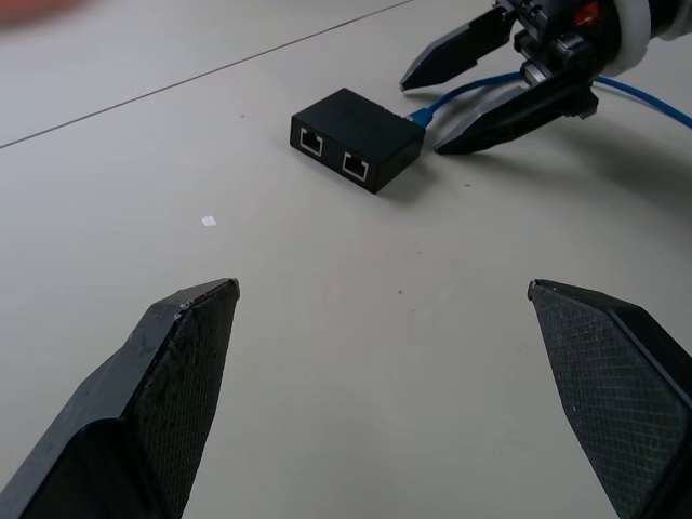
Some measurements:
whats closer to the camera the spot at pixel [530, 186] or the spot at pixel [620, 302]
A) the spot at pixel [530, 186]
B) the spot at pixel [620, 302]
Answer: B
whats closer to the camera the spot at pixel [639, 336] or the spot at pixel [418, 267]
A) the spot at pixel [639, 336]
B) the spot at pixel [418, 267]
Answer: A
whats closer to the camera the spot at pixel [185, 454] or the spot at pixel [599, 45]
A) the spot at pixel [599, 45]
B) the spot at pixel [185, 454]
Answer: B
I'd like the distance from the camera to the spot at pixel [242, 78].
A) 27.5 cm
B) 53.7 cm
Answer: A
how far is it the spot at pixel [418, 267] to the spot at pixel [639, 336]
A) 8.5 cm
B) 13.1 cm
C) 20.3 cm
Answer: B
